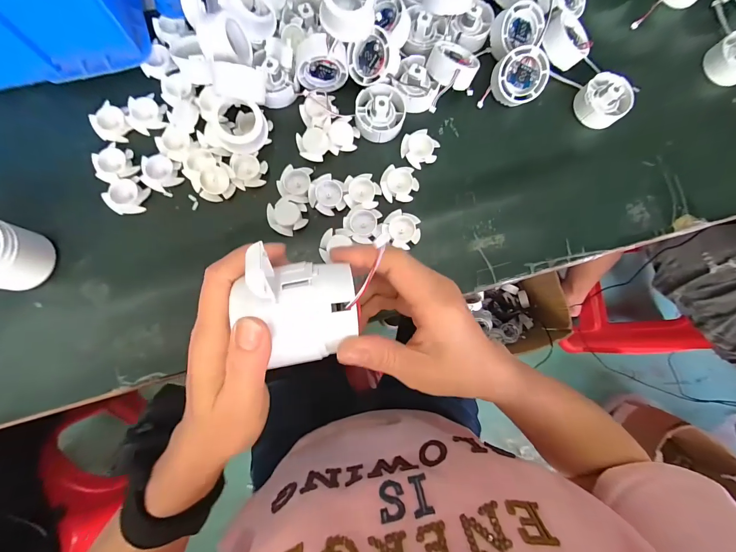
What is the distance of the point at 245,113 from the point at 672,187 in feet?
1.601

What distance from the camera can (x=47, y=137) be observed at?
346 mm

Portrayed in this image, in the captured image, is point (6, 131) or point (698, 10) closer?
point (6, 131)

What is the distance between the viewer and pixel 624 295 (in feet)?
4.457

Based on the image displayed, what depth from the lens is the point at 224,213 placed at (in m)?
0.345

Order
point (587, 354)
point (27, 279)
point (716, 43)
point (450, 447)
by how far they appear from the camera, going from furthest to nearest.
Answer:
point (587, 354)
point (716, 43)
point (27, 279)
point (450, 447)

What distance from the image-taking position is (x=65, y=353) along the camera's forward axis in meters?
0.315

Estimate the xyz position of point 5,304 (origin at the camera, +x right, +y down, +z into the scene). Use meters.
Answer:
(-0.352, 0.028, 0.314)

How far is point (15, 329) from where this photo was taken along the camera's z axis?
31.5cm

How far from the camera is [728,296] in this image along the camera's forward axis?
580 millimetres

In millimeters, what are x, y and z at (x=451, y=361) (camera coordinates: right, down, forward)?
(51, 51, 196)

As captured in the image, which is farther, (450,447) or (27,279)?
(27,279)

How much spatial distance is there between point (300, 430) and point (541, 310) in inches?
30.41

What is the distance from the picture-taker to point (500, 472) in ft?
0.715

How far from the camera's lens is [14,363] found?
311 mm

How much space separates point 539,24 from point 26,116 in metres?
0.568

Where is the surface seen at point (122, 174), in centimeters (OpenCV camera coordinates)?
(-25.2, -10.4, 33.3)

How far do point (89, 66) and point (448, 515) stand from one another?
20.37 inches

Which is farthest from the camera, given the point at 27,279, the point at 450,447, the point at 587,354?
the point at 587,354

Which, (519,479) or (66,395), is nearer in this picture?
(519,479)

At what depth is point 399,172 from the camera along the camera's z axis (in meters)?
0.352

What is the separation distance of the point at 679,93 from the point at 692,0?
123mm
